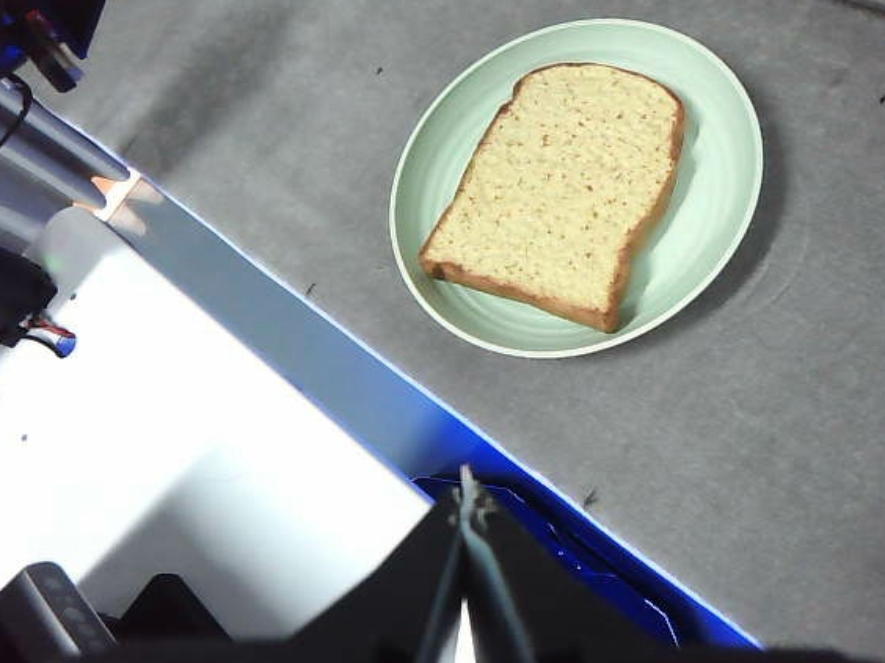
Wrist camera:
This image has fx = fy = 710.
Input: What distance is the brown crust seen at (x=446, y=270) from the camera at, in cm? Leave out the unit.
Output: 38.2
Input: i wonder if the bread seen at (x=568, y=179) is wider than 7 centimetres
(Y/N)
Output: Y
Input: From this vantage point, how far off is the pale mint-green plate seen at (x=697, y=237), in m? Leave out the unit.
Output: 0.364
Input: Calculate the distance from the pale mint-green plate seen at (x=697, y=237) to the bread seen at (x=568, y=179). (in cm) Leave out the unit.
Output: 7.3
